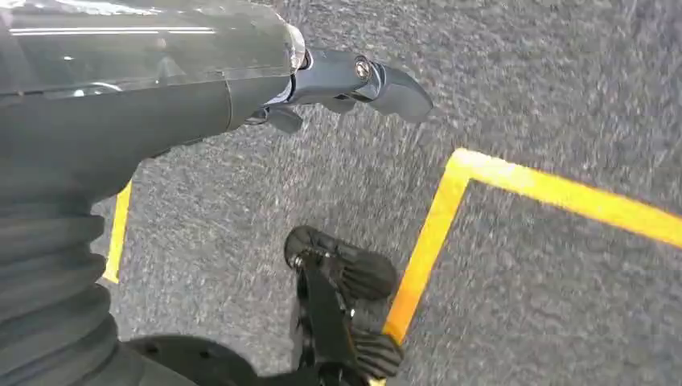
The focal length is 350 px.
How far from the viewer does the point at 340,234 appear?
0.387m

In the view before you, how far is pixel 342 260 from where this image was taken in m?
0.358

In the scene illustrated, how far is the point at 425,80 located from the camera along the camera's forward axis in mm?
339

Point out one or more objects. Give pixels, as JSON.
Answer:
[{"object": "carpet", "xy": [523, 96]}]
